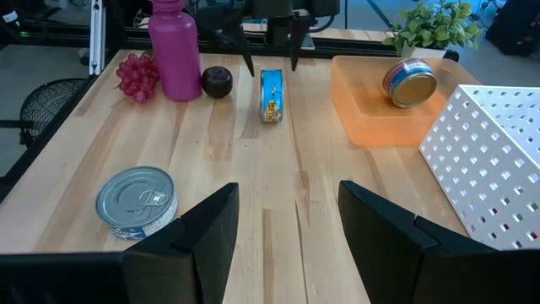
<question>Check the length of the blue can seen at (271, 75).</question>
<answer>0.080 meters</answer>
<question>Grasp planning: width of the blue can seen at (271, 75)?</question>
<answer>0.033 meters</answer>
<question>Find the depth of the blue can seen at (271, 75).</question>
<answer>0.419 meters</answer>
<question>Depth reading at the pink bottle?</question>
<answer>0.407 meters</answer>
